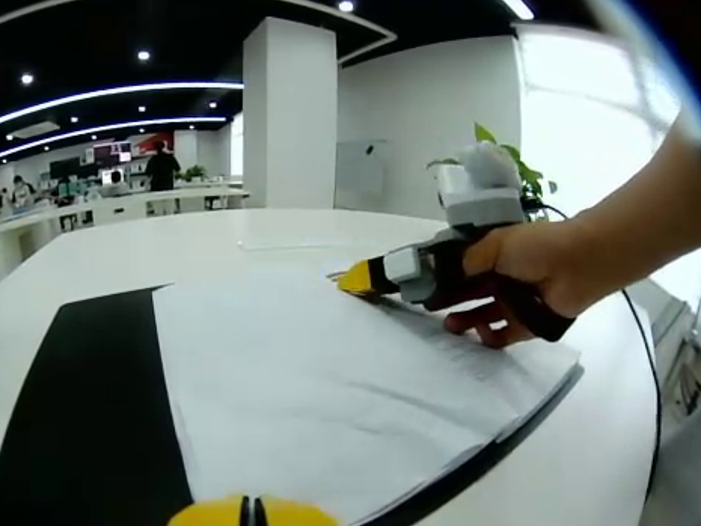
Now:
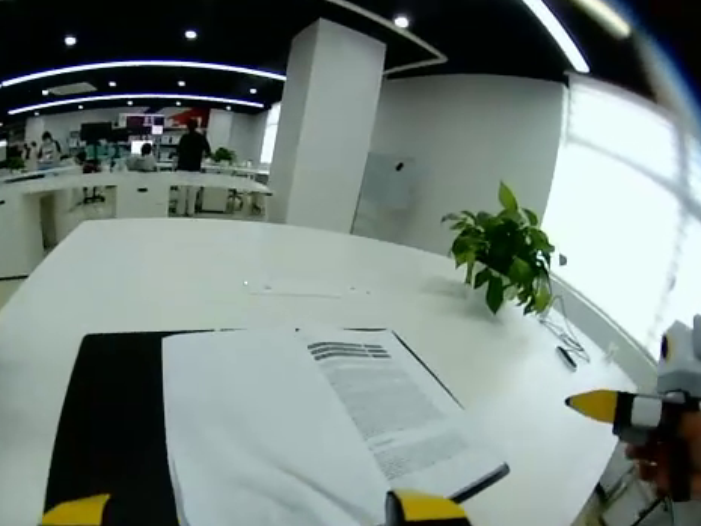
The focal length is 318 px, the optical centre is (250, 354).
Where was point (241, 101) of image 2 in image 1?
[204, 118]
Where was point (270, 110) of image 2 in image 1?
[233, 122]
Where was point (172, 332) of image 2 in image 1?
[163, 285]
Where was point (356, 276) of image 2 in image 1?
[354, 232]
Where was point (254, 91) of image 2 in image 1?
[214, 105]
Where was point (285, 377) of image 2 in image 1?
[310, 301]
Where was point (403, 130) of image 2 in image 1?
[366, 114]
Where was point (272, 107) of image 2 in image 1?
[234, 119]
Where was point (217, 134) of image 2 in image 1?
[185, 156]
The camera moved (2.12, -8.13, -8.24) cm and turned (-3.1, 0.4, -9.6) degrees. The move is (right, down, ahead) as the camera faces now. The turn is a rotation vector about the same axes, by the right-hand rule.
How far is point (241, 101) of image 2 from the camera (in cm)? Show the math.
In image 1: (204, 118)
Lens distortion: too large to triangulate
Depth ≈ 509.0 cm
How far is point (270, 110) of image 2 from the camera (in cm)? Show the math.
In image 1: (233, 122)
Lens distortion: too large to triangulate
Depth ≈ 531.3 cm
